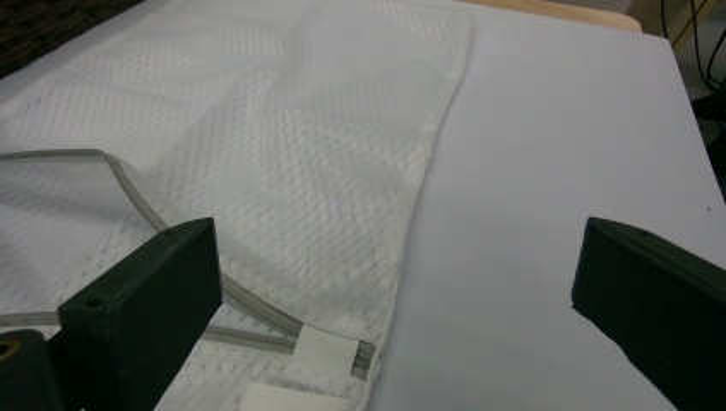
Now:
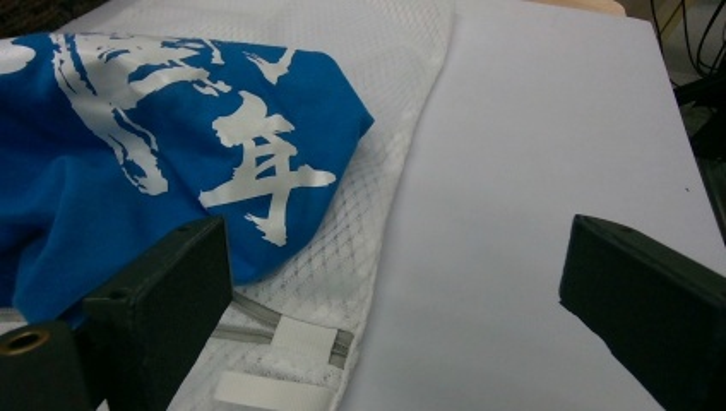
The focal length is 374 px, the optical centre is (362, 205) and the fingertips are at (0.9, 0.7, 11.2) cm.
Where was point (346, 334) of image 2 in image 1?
[368, 346]
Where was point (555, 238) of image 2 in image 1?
[572, 249]
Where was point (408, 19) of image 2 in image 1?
[426, 32]
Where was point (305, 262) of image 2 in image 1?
[328, 273]
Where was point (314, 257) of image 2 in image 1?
[336, 268]
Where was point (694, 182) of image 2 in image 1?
[715, 201]
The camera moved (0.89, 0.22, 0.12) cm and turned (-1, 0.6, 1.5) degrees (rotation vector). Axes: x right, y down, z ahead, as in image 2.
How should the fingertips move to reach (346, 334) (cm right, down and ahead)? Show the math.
Match in image 1: (368, 346)
Lens distortion: small
Corrected for the turn = (368, 346) rotated by (1, -0.6, -1.5) degrees = (368, 338)
Parallax in x = 368 - 346 = 22 px
Pixels from centre = 368 - 362 = 6 px
Depth = (focal length * move right - pixels from centre * move ahead) / parallax = (374 * 0.89 - 6 * 0.12) / 22 = (332.86 - 0.72) / 22 = 332.14 / 22 = 15.1 cm
Right of the camera = (x - centre x) * depth / focal length = (346 - 362) * 15.1 / 374 = -0.6 cm
Down from the camera = (y - centre y) * depth / focal length = (334 - 205) * 15.1 / 374 = 5.2 cm
From the fingertips = (right, down, depth) - fingertips = (-0.6, 5.2, 15.1) - (0.9, 0.7, 11.2) = (-1.5, 4.5, 3.9) cm
Between the fingers? no
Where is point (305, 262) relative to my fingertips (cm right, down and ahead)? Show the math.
Match in image 1: (328, 273)
Lens distortion: small
Corrected for the turn = (328, 273) rotated by (1, -0.6, -1.5) degrees = (326, 267)
Parallax in x = 326 - 305 = 21 px
Pixels from centre = 326 - 362 = -36 px
Depth = (focal length * move right - pixels from centre * move ahead) / parallax = (374 * 0.89 - (-36) * 0.12) / 21 = (332.86 - (-4.32)) / 21 = 337.18 / 21 = 16.1 cm
Right of the camera = (x - centre x) * depth / focal length = (305 - 362) * 16.1 / 374 = -2.5 cm
Down from the camera = (y - centre y) * depth / focal length = (262 - 205) * 16.1 / 374 = 2.5 cm
From the fingertips = (right, down, depth) - fingertips = (-2.5, 2.5, 16.1) - (0.9, 0.7, 11.2) = (-3.4, 1.8, 4.9) cm
Between the fingers? no
